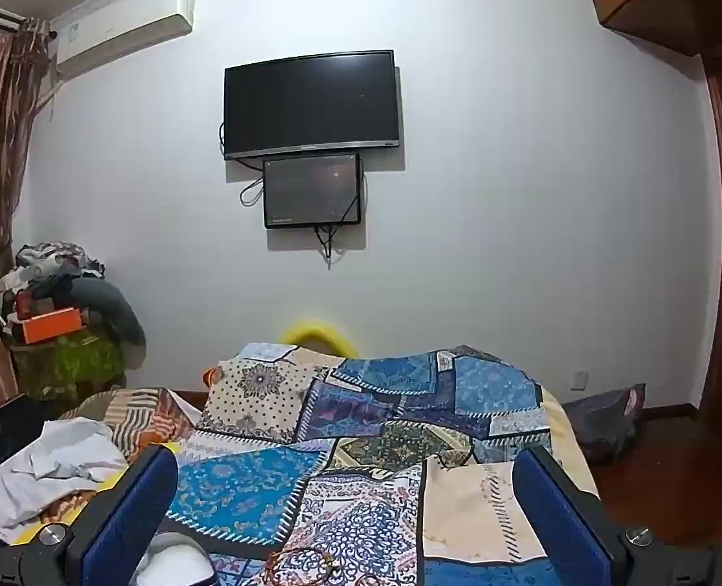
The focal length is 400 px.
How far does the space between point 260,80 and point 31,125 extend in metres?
1.495

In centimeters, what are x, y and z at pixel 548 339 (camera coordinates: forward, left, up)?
(165.0, -84.7, -19.2)

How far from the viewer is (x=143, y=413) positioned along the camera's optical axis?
3.532ft

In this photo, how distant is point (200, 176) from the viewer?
64.71 inches

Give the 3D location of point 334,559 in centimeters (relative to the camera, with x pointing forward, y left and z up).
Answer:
(31.6, 2.3, -25.0)

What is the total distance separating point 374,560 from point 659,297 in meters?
1.947

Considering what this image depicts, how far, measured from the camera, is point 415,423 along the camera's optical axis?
0.695m

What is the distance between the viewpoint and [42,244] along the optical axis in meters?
1.445

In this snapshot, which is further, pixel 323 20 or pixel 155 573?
pixel 323 20

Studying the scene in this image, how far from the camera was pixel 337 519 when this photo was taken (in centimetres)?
40.2

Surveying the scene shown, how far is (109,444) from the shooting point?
2.896ft

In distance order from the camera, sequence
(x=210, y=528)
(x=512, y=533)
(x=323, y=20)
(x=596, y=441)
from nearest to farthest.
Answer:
(x=512, y=533) < (x=210, y=528) < (x=596, y=441) < (x=323, y=20)

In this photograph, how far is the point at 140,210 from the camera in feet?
5.515

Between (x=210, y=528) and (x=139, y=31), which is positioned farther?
(x=139, y=31)

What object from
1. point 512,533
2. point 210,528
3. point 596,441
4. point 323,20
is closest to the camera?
point 512,533

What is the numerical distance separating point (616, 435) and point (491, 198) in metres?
1.128

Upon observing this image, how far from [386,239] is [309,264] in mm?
339

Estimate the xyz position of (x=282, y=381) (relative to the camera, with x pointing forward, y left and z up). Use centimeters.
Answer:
(84.9, 17.2, -19.3)

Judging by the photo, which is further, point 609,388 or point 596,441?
point 609,388

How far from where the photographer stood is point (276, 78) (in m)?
1.493

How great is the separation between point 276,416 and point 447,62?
155.6cm

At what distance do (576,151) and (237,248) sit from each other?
1.566 metres

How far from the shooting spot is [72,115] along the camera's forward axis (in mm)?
1630
